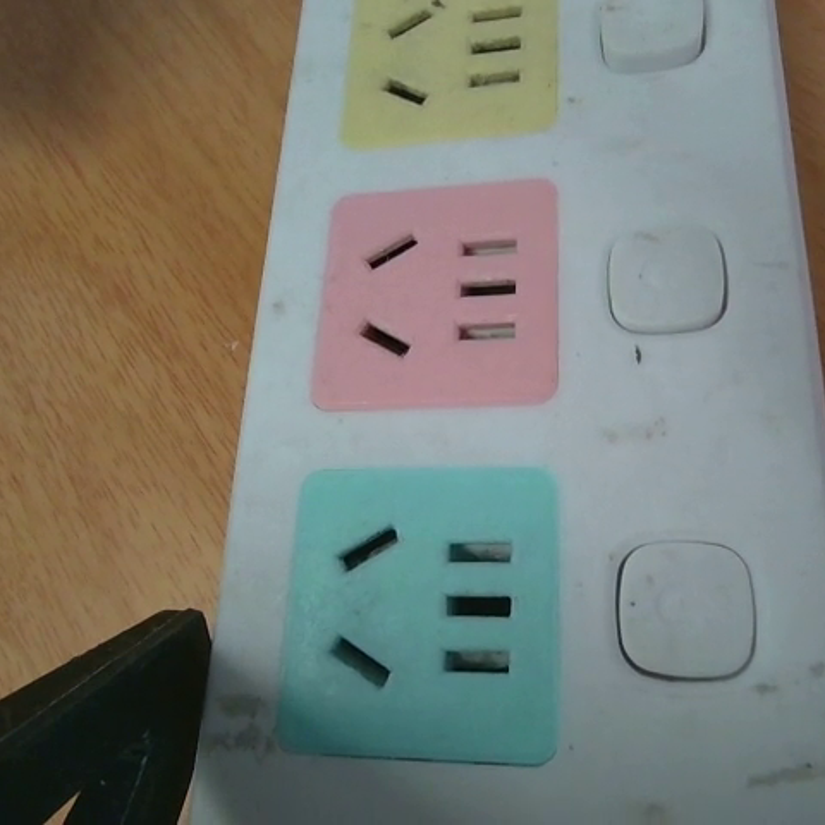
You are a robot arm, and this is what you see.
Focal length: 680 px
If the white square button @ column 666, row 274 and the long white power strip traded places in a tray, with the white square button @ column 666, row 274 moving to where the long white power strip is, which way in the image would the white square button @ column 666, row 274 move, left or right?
left

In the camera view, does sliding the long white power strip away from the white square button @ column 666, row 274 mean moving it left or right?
left

